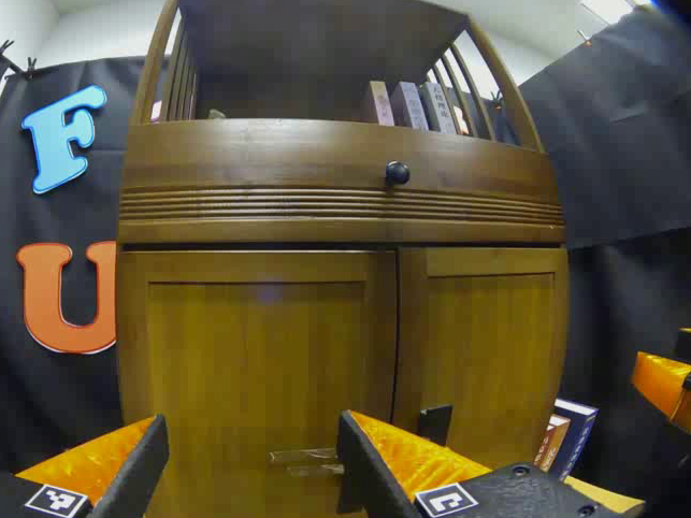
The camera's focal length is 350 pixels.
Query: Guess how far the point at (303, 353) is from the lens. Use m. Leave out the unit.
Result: 0.316
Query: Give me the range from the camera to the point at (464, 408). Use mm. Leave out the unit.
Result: 362
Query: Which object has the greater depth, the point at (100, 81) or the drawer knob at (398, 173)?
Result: point at (100, 81)
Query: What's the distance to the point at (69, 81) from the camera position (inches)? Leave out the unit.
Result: 24.9
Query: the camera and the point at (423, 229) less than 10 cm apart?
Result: No.
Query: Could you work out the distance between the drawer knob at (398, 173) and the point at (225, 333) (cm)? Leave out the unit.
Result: 25.4
